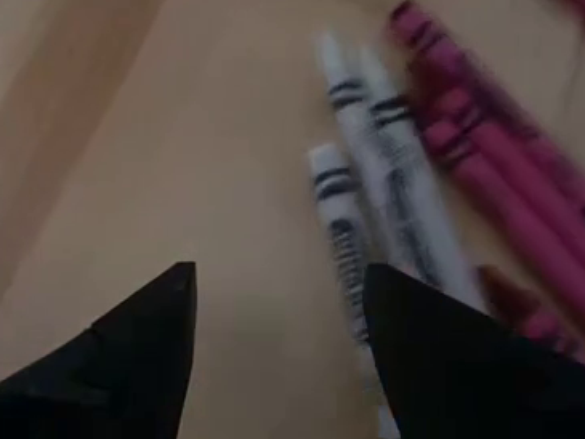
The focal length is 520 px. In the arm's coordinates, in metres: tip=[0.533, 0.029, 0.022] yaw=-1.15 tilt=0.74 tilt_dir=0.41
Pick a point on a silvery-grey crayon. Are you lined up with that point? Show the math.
Silvery-grey crayon: at (335, 186)
Going straight down, the gripper lands at: (280, 302)
Gap right in the image ~ 0.014 m
Gap up in the image ~ 0.027 m
Image right, in the arm's axes = (cos(yaw), sin(yaw)) = (cos(-1.15), sin(-1.15)) = (0.408, -0.913)
Image up, in the arm's axes = (-sin(yaw), cos(yaw)) = (0.913, 0.408)
Move = gap right * image right + gap up * image up = 0.014 * (0.408, -0.913) + 0.027 * (0.913, 0.408) = (0.030, -0.002) m
Target = tip + move = (0.533, 0.029) + (0.030, -0.002) = (0.563, 0.027) m
Distance to move = sqrt(0.030**2 + (-0.002)**2) = 0.030 m
Lined up (within 0.02 m)? 0.030 >= 0.02, so no
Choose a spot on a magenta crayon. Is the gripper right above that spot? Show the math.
Magenta crayon: at (452, 104)
Going straight down, the gripper lands at: (280, 302)
Gap right in the image ~ 0.045 m
Gap up in the image ~ 0.047 m
Image right, in the arm's axes = (cos(yaw), sin(yaw)) = (cos(-1.15), sin(-1.15)) = (0.408, -0.913)
Image up, in the arm's axes = (-sin(yaw), cos(yaw)) = (0.913, 0.408)
Move = gap right * image right + gap up * image up = 0.045 * (0.408, -0.913) + 0.047 * (0.913, 0.408) = (0.061, -0.022) m
Target = tip + move = (0.533, 0.029) + (0.061, -0.022) = (0.594, 0.007) m
Distance to move = sqrt(0.061**2 + (-0.022)**2) = 0.065 m
Lined up (within 0.02 m)? 0.065 >= 0.02, so no
